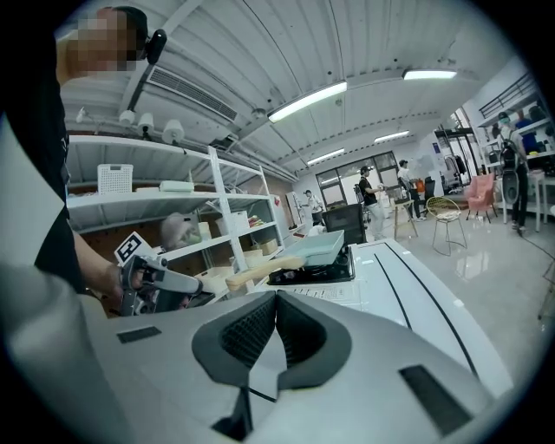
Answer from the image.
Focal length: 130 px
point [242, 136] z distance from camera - 210 cm.
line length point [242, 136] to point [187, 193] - 183 cm.
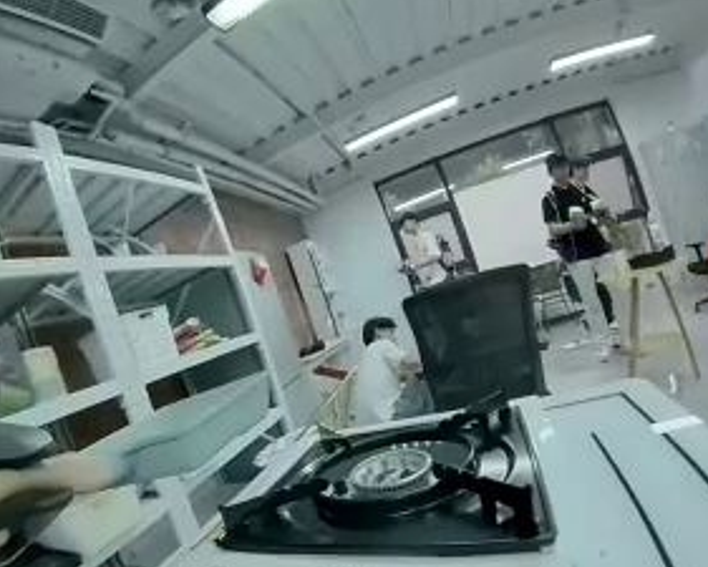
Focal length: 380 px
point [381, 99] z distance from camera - 392 cm.
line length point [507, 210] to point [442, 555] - 590 cm.
